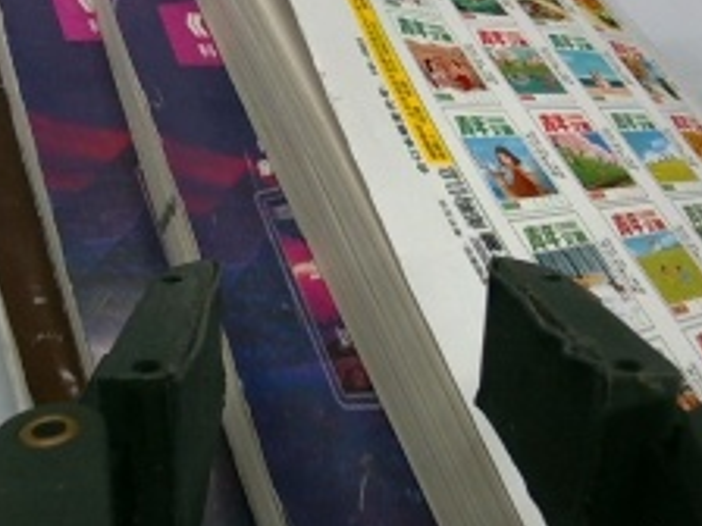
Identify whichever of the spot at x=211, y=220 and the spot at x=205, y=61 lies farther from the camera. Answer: spot at x=205, y=61
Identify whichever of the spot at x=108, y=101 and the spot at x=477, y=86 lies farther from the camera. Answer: spot at x=477, y=86
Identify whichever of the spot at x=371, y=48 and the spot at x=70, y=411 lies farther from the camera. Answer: spot at x=371, y=48
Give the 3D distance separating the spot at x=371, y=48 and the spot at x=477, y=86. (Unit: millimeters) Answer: 36
